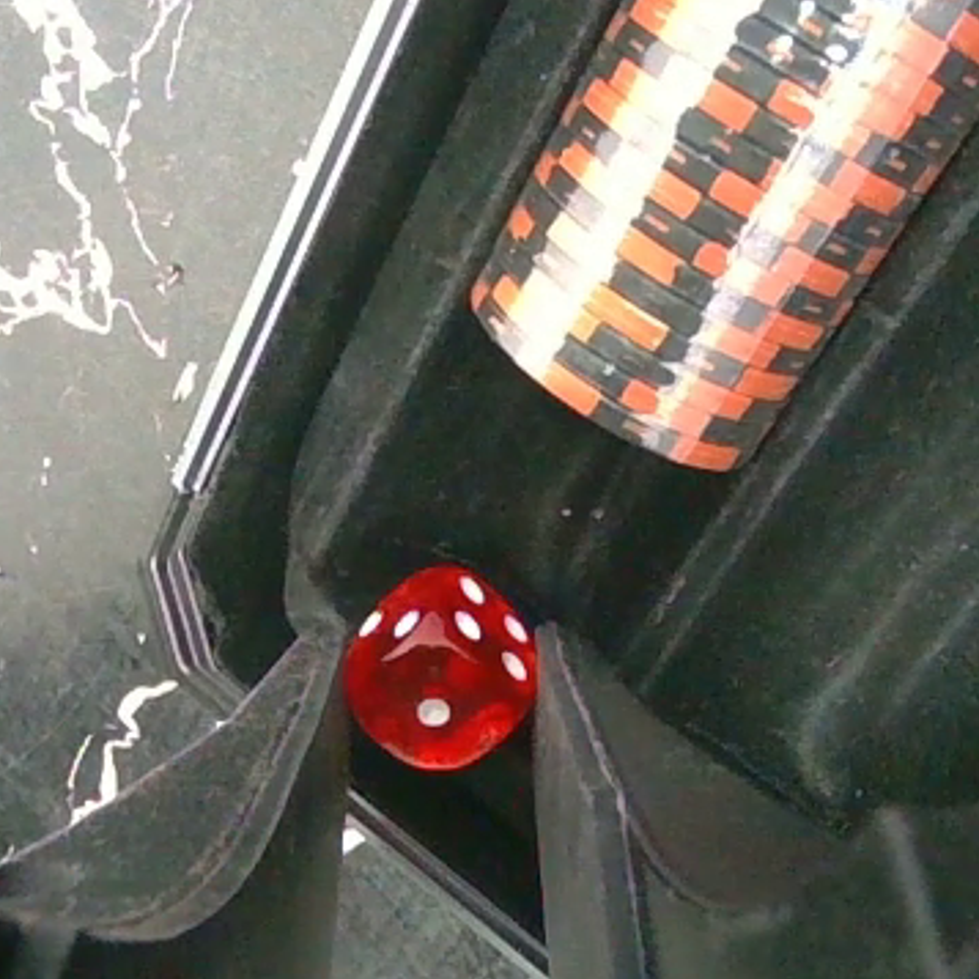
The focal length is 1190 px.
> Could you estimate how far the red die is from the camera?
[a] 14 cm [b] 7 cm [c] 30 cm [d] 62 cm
a
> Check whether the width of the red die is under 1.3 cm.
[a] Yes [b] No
b
